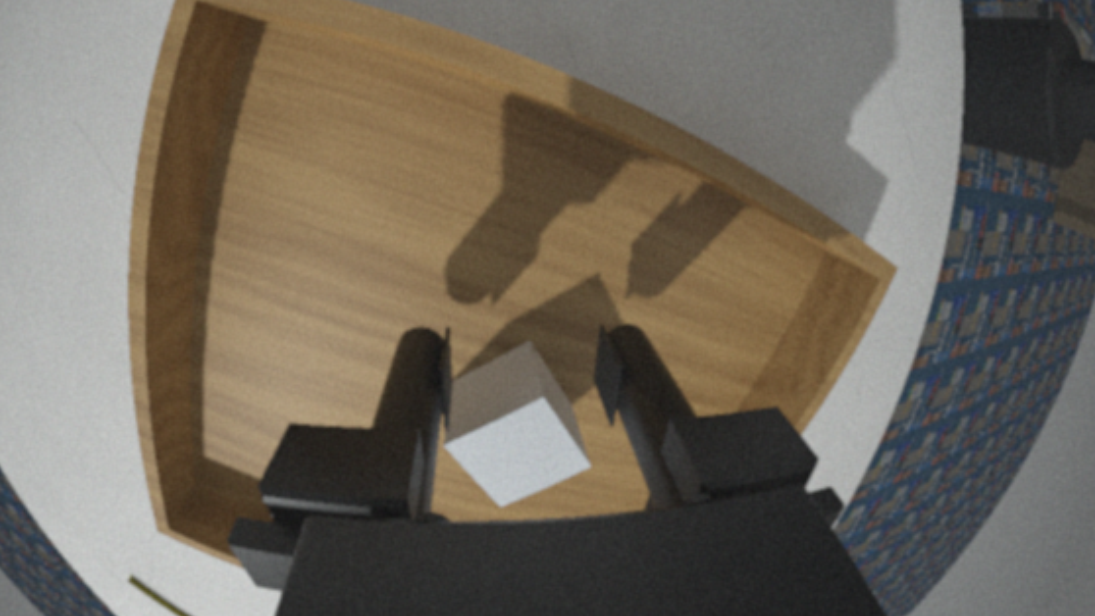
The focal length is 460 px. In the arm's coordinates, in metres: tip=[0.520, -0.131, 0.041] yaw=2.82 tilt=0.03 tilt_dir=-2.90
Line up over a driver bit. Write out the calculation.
Driver bit: at (165, 603)
Spot straight below the gripper: (517, 321)
Offset right in the image ≈ -0.239 m
Offset up in the image ≈ -0.224 m
Image right, in the arm's axes = (cos(yaw), sin(yaw)) = (cos(2.82), sin(2.82)) = (-0.949, 0.316)
Image up, in the arm's axes = (-sin(yaw), cos(yaw)) = (-0.316, -0.949)
Move = offset right × image right + offset up × image up = -0.239 × (-0.949, 0.316) + (-0.224) × (-0.316, -0.949) = (0.298, 0.137) m
Target = tip + move = (0.520, -0.131) + (0.298, 0.137) = (0.818, 0.006) m
Length of the move = √(0.298² + 0.137²) = 0.328 m
Lined up before the move (within 0.02 m)? 0.328 ≥ 0.02, so no
